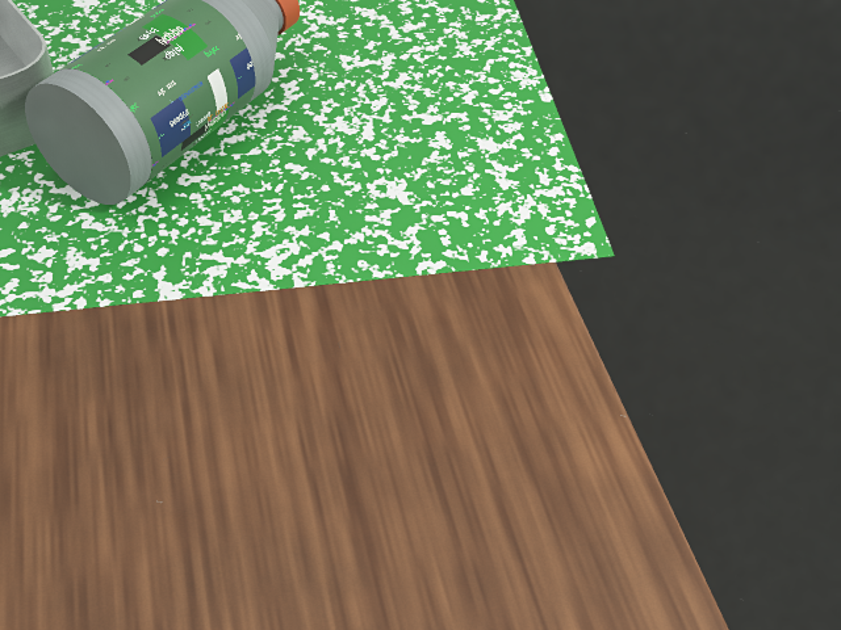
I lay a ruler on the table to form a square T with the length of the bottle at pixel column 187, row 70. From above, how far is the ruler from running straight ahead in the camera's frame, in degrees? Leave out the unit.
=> 57
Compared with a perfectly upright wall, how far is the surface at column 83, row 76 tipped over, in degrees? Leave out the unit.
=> 88
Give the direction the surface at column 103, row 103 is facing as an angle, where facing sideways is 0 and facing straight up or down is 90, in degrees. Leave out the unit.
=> 57
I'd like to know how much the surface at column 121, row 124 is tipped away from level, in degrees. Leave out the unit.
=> 54
